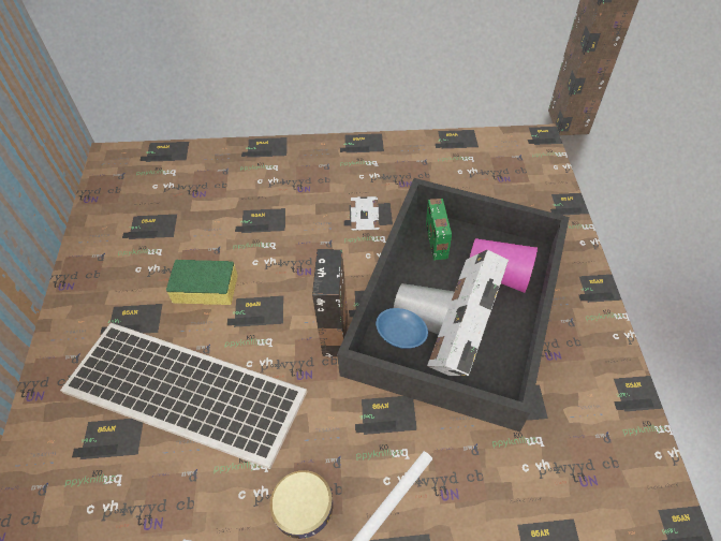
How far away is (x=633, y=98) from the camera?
2.596 meters

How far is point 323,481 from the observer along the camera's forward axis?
83.3 cm

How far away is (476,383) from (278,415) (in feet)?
1.043

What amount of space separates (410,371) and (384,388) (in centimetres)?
7.8

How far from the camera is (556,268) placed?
98.6 cm

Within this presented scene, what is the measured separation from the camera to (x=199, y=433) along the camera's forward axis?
35.40 inches

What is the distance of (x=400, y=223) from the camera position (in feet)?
3.459

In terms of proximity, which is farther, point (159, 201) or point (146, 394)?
point (159, 201)

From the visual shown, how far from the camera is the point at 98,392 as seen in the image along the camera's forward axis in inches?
37.17

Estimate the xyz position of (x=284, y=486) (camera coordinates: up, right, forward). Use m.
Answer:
(-0.301, -0.104, 0.830)

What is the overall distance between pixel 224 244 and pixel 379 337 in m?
0.356

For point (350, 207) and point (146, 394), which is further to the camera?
point (350, 207)

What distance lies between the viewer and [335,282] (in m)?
0.846

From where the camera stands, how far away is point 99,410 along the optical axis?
3.099 ft

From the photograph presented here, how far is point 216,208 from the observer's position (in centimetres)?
118.7

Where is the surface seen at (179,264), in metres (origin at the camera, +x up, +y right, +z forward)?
(0.010, -0.314, 1.056)

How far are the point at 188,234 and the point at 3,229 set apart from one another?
0.294 meters

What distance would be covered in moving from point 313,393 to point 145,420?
0.833ft

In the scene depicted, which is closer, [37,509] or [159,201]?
[37,509]

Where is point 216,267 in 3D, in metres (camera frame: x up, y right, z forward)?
(0.005, -0.250, 1.050)

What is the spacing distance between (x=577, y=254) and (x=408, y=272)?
1.080ft
